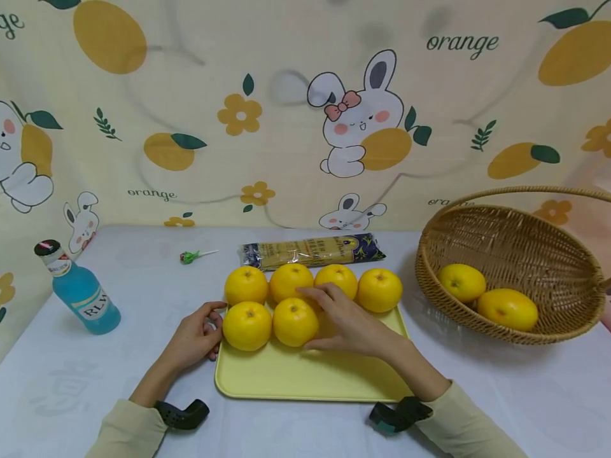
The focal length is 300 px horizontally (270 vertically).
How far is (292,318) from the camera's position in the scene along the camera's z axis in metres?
0.443

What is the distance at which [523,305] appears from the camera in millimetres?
495

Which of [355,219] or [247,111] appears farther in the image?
[355,219]

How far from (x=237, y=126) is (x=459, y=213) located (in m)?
0.463

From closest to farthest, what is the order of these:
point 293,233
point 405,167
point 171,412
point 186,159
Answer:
point 171,412
point 186,159
point 405,167
point 293,233

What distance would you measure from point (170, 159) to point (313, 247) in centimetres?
33.4

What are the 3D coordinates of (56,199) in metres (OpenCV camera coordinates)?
(-0.436, -0.057, 0.492)

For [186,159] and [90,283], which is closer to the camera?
[90,283]

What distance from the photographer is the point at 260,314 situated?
1.470ft

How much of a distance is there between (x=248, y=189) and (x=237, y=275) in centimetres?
20.2

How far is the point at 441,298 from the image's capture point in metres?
0.482

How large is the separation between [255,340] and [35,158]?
46.6 cm

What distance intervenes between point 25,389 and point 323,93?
651 mm

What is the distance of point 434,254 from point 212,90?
0.522 metres

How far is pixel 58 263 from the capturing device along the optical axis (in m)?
0.367

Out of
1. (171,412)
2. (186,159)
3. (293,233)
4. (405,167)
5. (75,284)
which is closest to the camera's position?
(171,412)

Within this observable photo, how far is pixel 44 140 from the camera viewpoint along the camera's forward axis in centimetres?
45.1

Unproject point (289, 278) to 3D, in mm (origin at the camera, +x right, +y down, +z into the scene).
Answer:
(-28, 91, 507)

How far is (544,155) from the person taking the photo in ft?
1.911

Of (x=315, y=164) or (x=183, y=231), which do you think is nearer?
(x=315, y=164)

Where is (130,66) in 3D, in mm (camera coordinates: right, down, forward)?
(-237, -245, 391)

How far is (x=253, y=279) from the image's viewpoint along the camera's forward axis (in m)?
0.497

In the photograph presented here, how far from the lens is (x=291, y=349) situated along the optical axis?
0.484 metres
